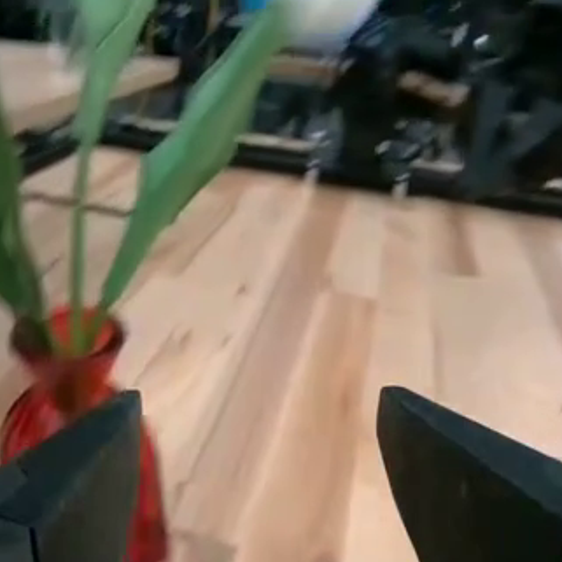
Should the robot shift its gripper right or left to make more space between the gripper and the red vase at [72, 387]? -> right
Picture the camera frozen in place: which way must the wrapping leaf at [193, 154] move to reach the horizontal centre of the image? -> right
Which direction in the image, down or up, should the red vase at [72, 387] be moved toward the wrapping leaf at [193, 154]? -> up
